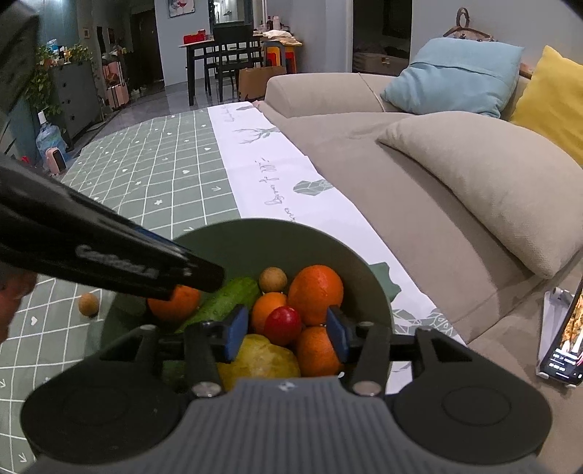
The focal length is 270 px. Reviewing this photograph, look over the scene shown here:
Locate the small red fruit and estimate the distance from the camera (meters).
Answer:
[282,325], 0.182 meters

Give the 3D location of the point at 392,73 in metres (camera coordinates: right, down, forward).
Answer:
(1.314, -2.158, 2.751)

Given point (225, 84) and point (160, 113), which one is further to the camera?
point (225, 84)

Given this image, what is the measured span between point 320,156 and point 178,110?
2.75 m

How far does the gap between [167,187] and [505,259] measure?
21.71 inches

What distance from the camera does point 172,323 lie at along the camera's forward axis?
19.0 centimetres

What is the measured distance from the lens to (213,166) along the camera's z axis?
489 mm

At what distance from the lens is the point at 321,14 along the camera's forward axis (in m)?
1.71

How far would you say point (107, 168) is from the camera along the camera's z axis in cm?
54.2

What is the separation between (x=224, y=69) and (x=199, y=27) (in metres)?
2.04

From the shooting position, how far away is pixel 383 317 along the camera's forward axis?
0.16 meters

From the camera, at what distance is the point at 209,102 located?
266.5 centimetres

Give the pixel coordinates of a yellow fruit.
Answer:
(259, 359)

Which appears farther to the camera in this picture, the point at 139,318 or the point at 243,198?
the point at 243,198

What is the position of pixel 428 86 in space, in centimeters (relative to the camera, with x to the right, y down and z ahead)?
(44.9, -50.7, 67.9)

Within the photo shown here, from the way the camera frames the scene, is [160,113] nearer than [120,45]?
Yes

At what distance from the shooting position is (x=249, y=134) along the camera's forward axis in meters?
0.61

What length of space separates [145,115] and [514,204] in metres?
3.38

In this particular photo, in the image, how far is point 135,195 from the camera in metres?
0.43
